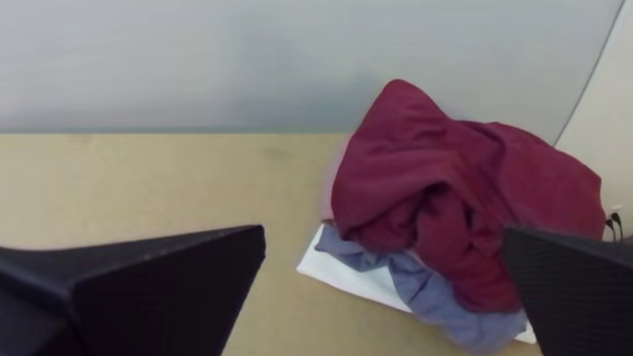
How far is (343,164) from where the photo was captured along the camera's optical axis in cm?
32.3

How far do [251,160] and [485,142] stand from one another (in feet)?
0.99

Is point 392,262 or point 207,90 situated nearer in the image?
point 392,262

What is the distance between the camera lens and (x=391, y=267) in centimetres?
33.5

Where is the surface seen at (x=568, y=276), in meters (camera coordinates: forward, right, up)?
(0.066, 0.051, -0.022)

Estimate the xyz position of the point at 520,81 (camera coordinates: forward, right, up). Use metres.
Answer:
(0.595, 0.356, 0.168)

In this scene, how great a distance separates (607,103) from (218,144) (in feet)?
2.59

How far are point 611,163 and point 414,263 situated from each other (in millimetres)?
884

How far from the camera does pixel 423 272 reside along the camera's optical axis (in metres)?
0.32

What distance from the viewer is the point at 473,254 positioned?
0.27 m

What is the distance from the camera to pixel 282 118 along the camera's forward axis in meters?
0.59

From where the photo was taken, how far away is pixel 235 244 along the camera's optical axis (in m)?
0.10

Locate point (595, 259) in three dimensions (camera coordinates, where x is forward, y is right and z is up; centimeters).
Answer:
(5.7, 5.1, -1.7)

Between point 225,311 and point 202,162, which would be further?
point 202,162

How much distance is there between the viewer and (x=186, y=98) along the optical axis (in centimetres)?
54.2

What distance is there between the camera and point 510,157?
0.29 metres

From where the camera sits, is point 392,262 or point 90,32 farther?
point 90,32

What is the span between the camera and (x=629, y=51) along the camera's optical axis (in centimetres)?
55.1

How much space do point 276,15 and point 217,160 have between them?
203mm

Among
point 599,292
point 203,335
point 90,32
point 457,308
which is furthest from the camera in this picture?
point 90,32

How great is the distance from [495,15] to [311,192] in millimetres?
376

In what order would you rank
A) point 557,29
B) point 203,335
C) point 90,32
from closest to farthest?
1. point 203,335
2. point 90,32
3. point 557,29

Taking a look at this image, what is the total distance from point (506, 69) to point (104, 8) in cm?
62.8
